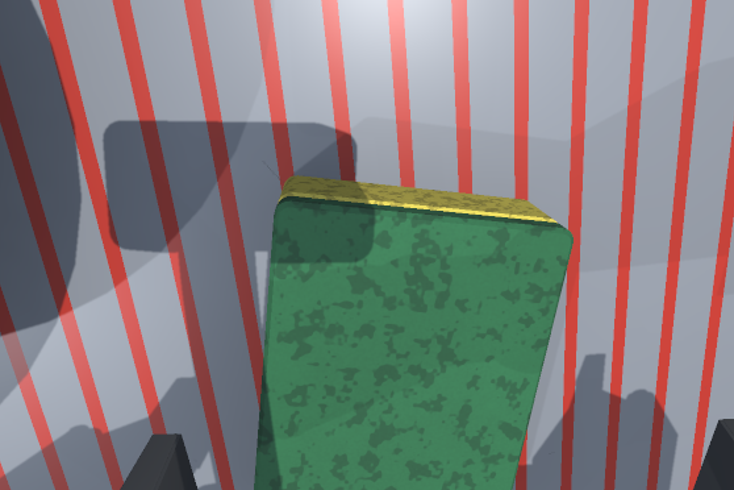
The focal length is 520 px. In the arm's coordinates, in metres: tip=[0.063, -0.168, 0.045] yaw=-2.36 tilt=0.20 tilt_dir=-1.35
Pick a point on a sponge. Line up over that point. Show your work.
Sponge: at (400, 357)
Going straight down, the gripper lands at: (434, 415)
Offset right in the picture ≈ -0.007 m
Offset up in the picture ≈ 0.016 m
Picture right, in the arm's axes = (cos(yaw), sin(yaw)) = (cos(-2.36), sin(-2.36)) = (-0.710, -0.704)
Picture up, in the arm's axes = (-sin(yaw), cos(yaw)) = (0.704, -0.710)
Move = offset right × picture right + offset up × picture up = -0.007 × (-0.710, -0.704) + 0.016 × (0.704, -0.710) = (0.016, -0.006) m
New position = tip + move = (0.063, -0.168) + (0.016, -0.006) = (0.079, -0.174) m
Length of the move = √(0.016² + (-0.006)²) = 0.017 m
Already lined up (within 0.02 m)? 0.017 < 0.02, so yes
